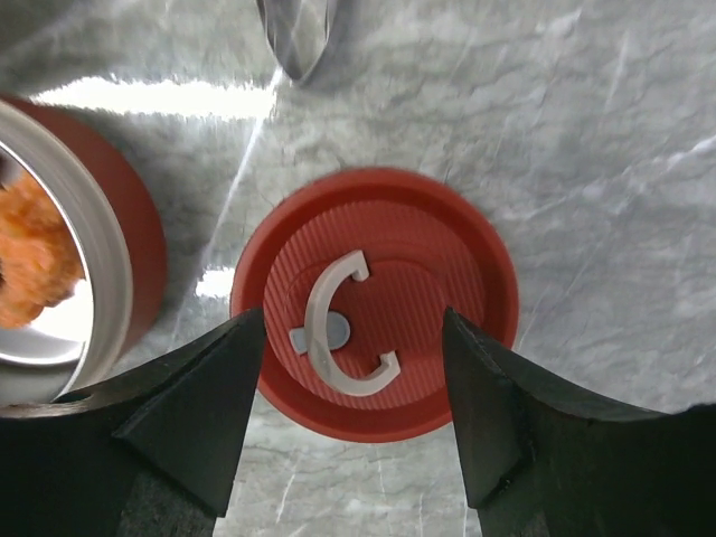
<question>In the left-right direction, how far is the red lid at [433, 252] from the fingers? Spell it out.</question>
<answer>right three centimetres</answer>
